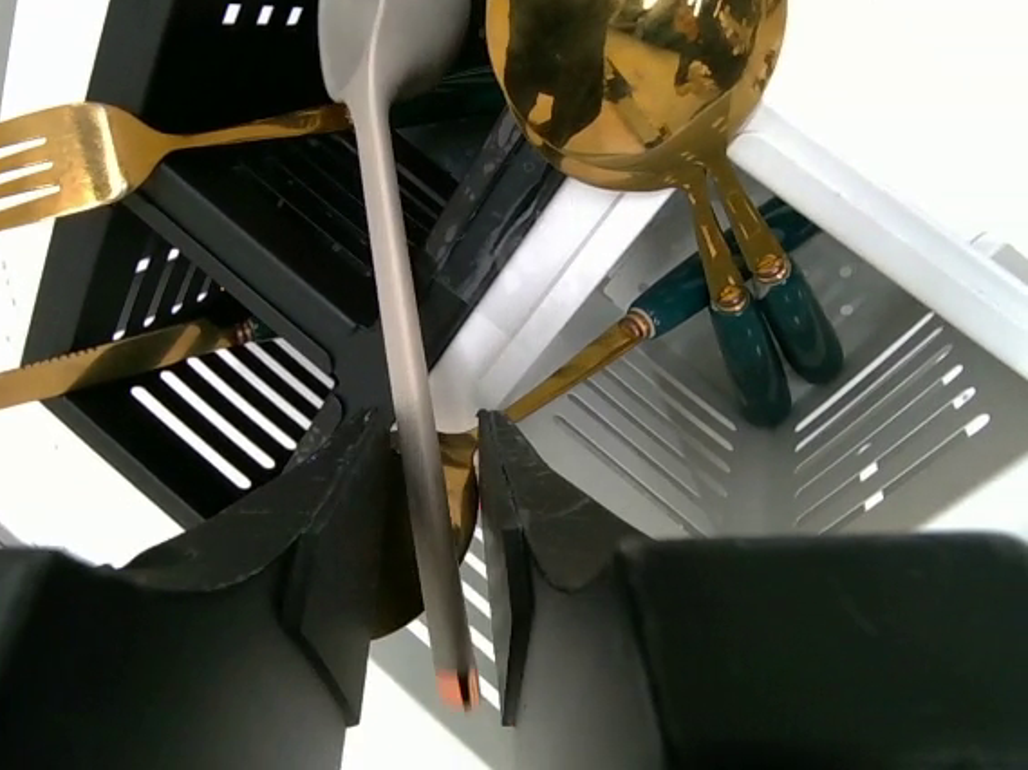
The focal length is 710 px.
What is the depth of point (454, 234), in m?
0.143
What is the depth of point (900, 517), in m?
0.134
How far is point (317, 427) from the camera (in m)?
0.183
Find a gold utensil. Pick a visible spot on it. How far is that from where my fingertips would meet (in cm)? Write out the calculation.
Where the fingertips would meet: at (427, 423), depth ~ 14.9 cm
Gold utensil: at (94, 154), depth ~ 15.7 cm
Forward = object depth - fingertip depth = 15.7 - 14.9 = 0.8 cm
Right of the fingertips ~ -7.5 cm
Down from the fingertips ~ -5.9 cm
Distance = sqrt(forward**2 + right**2 + down**2) = sqrt(0.8**2 + (-7.5)**2 + (-5.9)**2) = 9.6 cm
